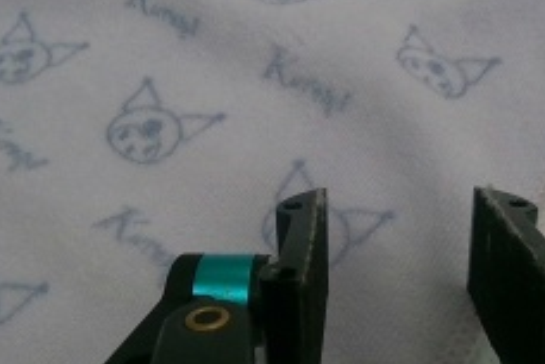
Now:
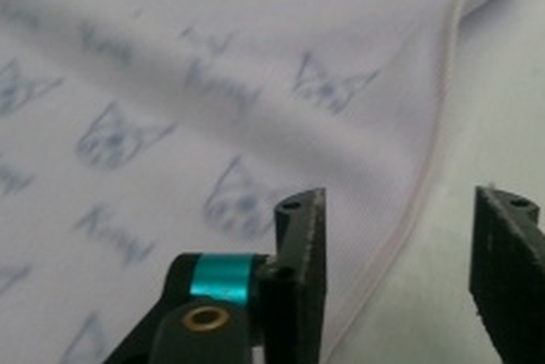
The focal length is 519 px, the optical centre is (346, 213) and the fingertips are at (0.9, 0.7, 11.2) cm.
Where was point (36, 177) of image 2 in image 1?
[59, 161]
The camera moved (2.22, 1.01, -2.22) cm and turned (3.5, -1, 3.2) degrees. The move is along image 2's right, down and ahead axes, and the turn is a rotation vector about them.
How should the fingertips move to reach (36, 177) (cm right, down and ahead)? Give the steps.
Same point in image 1: (59, 161)
Lens distortion: small
Corrected for the turn = (59, 161) rotated by (-3.5, 1, -3.2) degrees = (70, 209)
Parallax in x = 70 - 36 = 34 px
Pixels from centre = 70 - 346 = -276 px
Depth = (focal length × move right - pixels from centre × move ahead) / parallax = (519 × 2.22 - (-276) × (-2.22)) / 34 = (1152.18 - 612.72) / 34 = 539.46 / 34 = 15.9 cm
Right of the camera = (x - centre x) × depth / focal length = (36 - 346) × 15.9 / 519 = -9.5 cm
Down from the camera = (y - centre y) × depth / focal length = (177 - 213) × 15.9 / 519 = -1.1 cm
Offset = (right, down, depth) - fingertips = (-9.5, -1.1, 15.9) - (0.9, 0.7, 11.2) = (-10.4, -1.8, 4.7) cm
Would closing now pinch that exact spot? no
